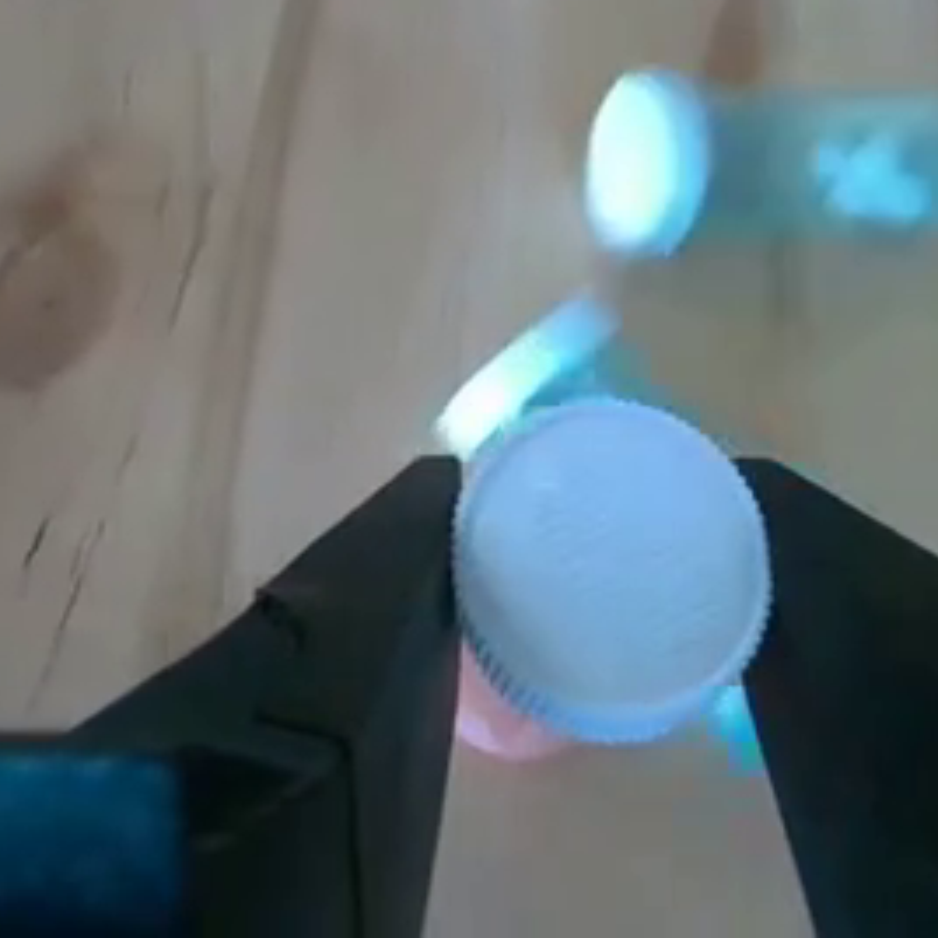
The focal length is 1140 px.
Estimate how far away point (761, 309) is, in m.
0.190
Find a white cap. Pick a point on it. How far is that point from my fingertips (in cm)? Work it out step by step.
Where the fingertips would meet: pixel (616, 516), depth ≈ 11.0 cm
White cap: pixel (610, 516), depth ≈ 9.2 cm
Ahead = object depth − fingertip depth = 9.2 − 11.0 = -1.8 cm
Right of the fingertips ≈ -0.2 cm
Down from the fingertips ≈ -0.3 cm
Straight-line distance = √(ahead² + right² + down²) = √((-1.8)² + (-0.2)² + (-0.3)²) = 1.8 cm
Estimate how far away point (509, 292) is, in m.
0.179
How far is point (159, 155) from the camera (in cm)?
17.2
